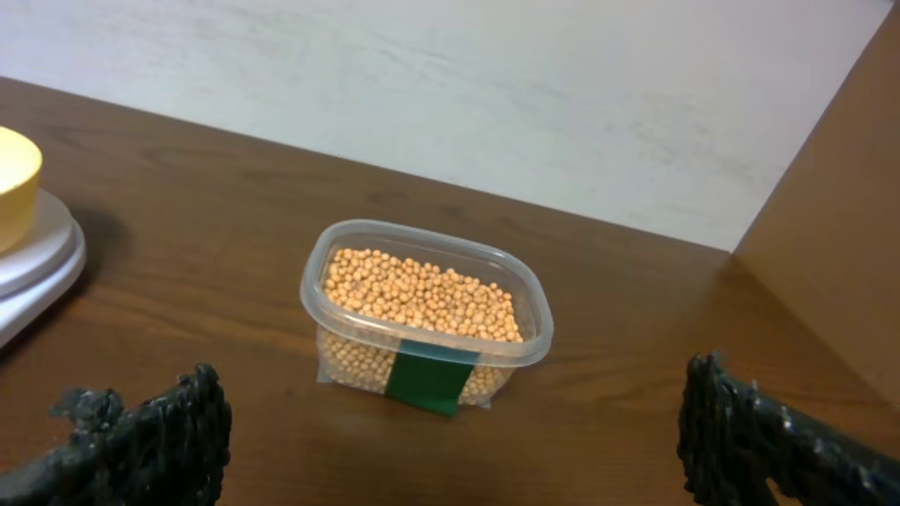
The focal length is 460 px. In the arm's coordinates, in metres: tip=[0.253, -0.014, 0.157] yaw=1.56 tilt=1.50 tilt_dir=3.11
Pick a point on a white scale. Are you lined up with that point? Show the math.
White scale: pixel (42, 264)
Where the gripper would land if lowered straight down: below the image
Error right in the image ~ -0.213 m
Error up in the image ~ 0.157 m
Image right, in the arm's axes = (cos(yaw), sin(yaw)) = (cos(1.56), sin(1.56)) = (0.011, 1.000)
Image up, in the arm's axes = (-sin(yaw), cos(yaw)) = (-1.000, 0.011)
Move = error right * image right + error up * image up = -0.213 * (0.011, 1.000) + 0.157 * (-1.000, 0.011) = (-0.159, -0.211) m
Target = tip + move = (0.253, -0.014) + (-0.159, -0.211) = (0.094, -0.225) m
Distance to move = sqrt((-0.159)**2 + (-0.211)**2) = 0.264 m
Lined up (within 0.02 m)? 0.264 >= 0.02, so no
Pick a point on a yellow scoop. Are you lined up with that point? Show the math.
Yellow scoop: pixel (20, 153)
Where the gripper would land if lowered straight down: below the image
Error right in the image ~ -0.252 m
Error up in the image ~ 0.202 m
Image right, in the arm's axes = (cos(yaw), sin(yaw)) = (cos(1.56), sin(1.56)) = (0.011, 1.000)
Image up, in the arm's axes = (-sin(yaw), cos(yaw)) = (-1.000, 0.011)
Move = error right * image right + error up * image up = -0.252 * (0.011, 1.000) + 0.202 * (-1.000, 0.011) = (-0.205, -0.250) m
Target = tip + move = (0.253, -0.014) + (-0.205, -0.250) = (0.048, -0.264) m
Distance to move = sqrt((-0.205)**2 + (-0.250)**2) = 0.323 m
Lined up (within 0.02 m)? 0.323 >= 0.02, so no
